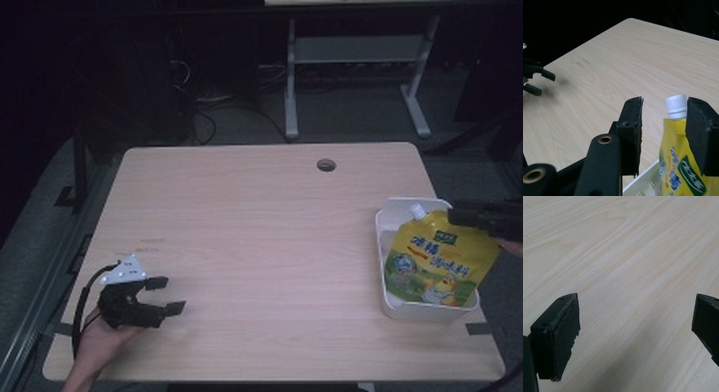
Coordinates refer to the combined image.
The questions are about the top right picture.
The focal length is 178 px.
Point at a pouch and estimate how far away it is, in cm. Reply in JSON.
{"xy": [678, 162], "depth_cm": 13.5}
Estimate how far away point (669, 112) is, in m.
0.160
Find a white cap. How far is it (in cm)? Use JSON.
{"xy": [676, 104], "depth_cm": 15.6}
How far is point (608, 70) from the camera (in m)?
0.566
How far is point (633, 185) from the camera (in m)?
0.263
